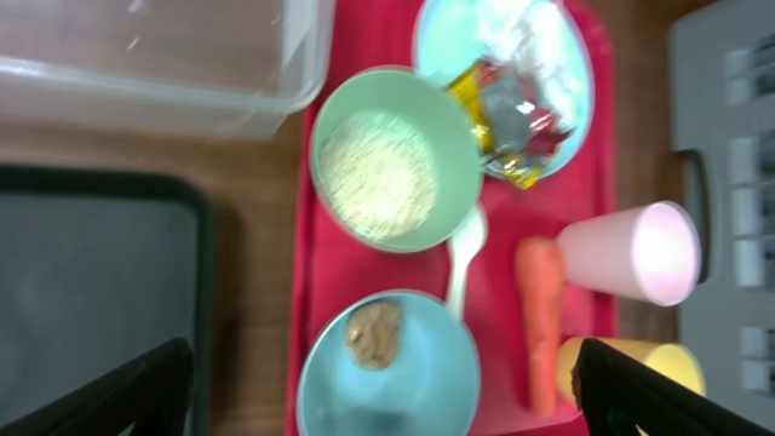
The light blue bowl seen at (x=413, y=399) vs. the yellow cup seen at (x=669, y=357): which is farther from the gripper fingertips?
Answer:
the yellow cup
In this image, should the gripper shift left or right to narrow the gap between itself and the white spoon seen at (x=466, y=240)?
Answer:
right
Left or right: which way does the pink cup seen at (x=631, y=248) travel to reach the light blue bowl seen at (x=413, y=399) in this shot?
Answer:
left
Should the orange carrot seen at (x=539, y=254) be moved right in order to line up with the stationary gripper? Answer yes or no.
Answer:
no
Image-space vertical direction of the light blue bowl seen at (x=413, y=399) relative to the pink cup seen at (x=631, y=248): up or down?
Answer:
down
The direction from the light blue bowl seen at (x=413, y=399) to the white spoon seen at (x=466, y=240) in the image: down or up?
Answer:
up
